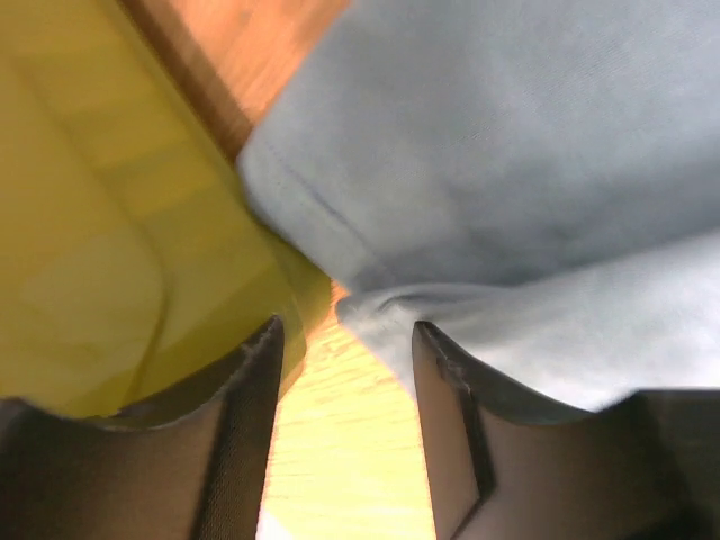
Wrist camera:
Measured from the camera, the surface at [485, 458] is 7 centimetres away.
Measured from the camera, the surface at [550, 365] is 14 centimetres away.
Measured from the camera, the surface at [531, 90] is 11 centimetres away.
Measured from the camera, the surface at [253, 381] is 10 centimetres away.
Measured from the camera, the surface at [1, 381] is 9 centimetres away.
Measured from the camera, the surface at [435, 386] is 11 centimetres away.
